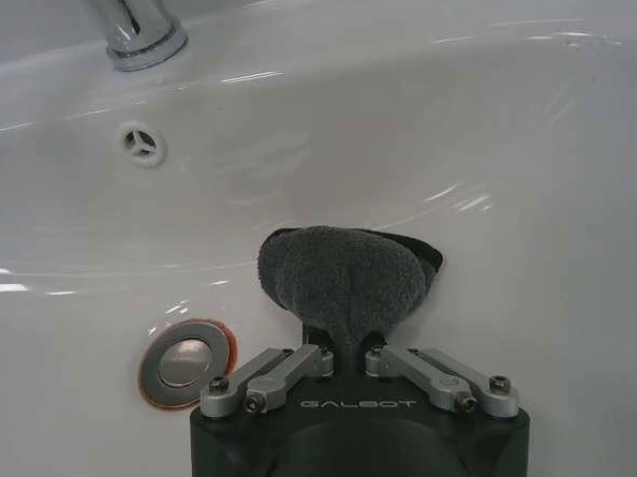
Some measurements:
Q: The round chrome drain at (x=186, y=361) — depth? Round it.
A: Around 26 centimeters.
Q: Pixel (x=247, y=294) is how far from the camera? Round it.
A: Around 27 centimeters.
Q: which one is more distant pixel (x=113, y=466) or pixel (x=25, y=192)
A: Pixel (x=25, y=192).
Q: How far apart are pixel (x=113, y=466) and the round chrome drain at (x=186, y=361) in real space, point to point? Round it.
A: Around 7 centimeters.
